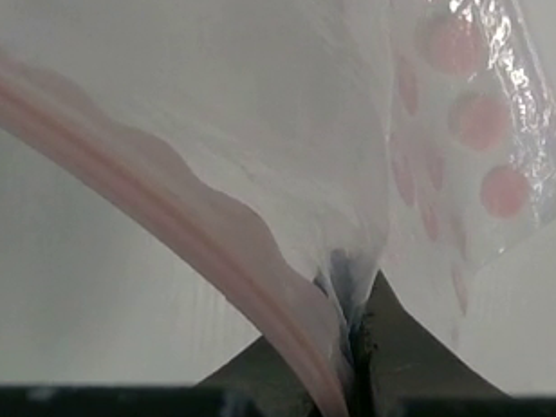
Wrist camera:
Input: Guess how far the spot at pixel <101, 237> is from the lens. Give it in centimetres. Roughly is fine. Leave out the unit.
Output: 33
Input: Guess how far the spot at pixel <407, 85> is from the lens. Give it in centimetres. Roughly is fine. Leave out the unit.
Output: 34
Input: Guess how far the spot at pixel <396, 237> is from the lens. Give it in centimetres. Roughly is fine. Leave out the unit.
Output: 34
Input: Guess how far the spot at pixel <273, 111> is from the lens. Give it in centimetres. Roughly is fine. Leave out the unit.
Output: 32
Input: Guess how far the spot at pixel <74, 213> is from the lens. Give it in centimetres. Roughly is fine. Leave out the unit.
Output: 33
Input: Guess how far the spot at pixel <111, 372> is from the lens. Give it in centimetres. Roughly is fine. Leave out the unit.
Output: 34
